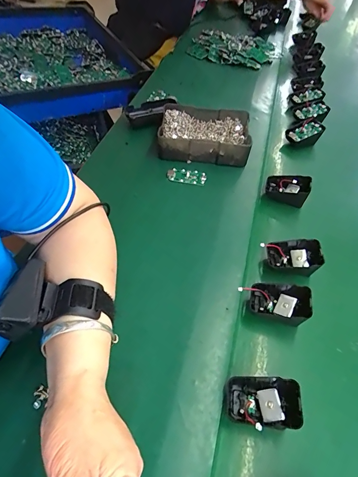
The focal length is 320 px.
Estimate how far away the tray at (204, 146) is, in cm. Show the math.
Endpoints: (157, 132), (251, 141)
Actual size ≈ 17.5 cm
Apparent size = √((251 - 157)² + (141 - 132)²) = 94 px
Depth = focal length · actual size / apparent size = 320 · 17.5 / 94 = 59.6 cm
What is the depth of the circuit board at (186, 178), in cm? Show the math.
Endpoints: (166, 174), (206, 179)
Actual size ≈ 6.9 cm
Apparent size = √((206 - 166)² + (179 - 174)²) = 40 px
Depth = focal length · actual size / apparent size = 320 · 6.9 / 40 = 55.2 cm
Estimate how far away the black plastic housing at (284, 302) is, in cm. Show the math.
Endpoints: (246, 302), (312, 306)
Actual size ≈ 8.0 cm
Apparent size = √((312 - 246)² + (306 - 302)²) = 66 px
Depth = focal length · actual size / apparent size = 320 · 8.0 / 66 = 38.8 cm
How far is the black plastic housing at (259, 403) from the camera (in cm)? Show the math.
Endpoints: (224, 403), (301, 403)
Actual size ≈ 7.6 cm
Apparent size = 301 - 224 = 77 px
Depth = focal length · actual size / apparent size = 320 · 7.6 / 77 = 31.6 cm
